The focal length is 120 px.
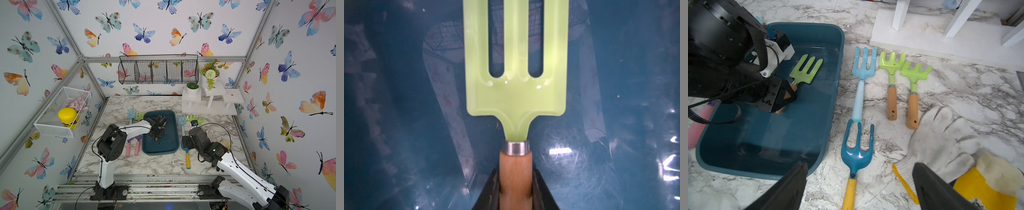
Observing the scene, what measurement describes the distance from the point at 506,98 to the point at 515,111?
0.010 metres

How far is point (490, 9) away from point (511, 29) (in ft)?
0.065

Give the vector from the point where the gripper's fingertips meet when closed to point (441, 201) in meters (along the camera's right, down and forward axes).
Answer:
(-0.059, 0.022, 0.000)

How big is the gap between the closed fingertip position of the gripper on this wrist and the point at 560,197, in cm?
4.3

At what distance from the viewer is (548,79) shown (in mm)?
81

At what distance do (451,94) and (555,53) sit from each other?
7.8 cm

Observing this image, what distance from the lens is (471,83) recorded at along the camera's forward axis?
0.081 m

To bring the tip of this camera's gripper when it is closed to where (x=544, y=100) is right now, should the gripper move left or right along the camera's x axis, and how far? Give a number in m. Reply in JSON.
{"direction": "right", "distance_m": 0.022}

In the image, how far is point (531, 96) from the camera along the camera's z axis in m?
0.082

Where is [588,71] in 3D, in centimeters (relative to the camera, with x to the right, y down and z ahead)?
(5.3, -2.4, 8.3)

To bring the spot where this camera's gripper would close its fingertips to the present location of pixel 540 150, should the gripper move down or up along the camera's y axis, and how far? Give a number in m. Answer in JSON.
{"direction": "up", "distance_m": 0.019}

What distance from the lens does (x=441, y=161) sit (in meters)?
0.093

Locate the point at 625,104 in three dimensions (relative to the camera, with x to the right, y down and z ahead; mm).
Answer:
(82, -2, 86)

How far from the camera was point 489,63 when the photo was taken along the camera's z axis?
0.277ft

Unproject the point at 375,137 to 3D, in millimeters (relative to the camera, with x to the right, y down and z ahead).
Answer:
(-105, 21, 90)

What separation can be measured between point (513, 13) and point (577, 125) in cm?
8.6

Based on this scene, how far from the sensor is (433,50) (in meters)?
0.082

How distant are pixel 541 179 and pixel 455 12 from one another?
11.7 cm

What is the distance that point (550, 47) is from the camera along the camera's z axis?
0.079 meters

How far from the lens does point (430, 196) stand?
95 millimetres

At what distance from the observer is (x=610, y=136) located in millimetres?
89
